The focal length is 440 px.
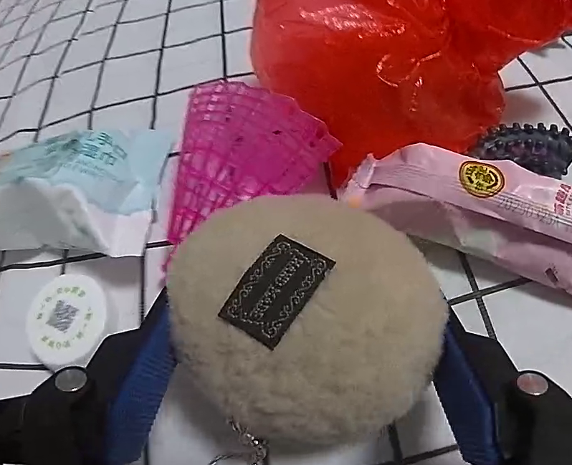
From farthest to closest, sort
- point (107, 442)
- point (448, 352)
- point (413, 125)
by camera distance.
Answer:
point (413, 125), point (448, 352), point (107, 442)

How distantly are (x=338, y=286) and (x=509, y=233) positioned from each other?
6.3cm

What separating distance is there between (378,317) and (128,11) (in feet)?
0.961

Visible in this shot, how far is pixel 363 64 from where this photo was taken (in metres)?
0.130

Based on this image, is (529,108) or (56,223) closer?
(56,223)

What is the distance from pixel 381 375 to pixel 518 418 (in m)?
0.034

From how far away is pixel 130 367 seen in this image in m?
0.086

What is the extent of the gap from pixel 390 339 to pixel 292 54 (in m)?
0.089

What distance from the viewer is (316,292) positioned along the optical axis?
10.4cm

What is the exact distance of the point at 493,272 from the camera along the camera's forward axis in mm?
141

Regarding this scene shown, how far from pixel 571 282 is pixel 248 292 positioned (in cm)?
10.4

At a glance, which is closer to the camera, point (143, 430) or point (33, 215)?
point (143, 430)

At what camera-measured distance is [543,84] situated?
0.604 feet

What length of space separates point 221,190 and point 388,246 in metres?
0.061

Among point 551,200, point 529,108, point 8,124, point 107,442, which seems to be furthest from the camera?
point 8,124

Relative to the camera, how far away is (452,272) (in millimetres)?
144

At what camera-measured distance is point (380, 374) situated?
0.097m

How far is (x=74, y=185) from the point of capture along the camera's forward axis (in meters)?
0.150

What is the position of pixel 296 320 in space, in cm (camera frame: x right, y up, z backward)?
(0.2, -2.1, -10.2)

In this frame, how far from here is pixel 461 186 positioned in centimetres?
12.8

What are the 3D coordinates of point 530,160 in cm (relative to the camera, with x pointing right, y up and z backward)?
(9.6, 2.6, -15.3)

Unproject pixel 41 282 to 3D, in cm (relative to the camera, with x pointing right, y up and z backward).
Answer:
(-10.5, -2.4, -16.7)

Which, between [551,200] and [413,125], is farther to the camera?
[413,125]
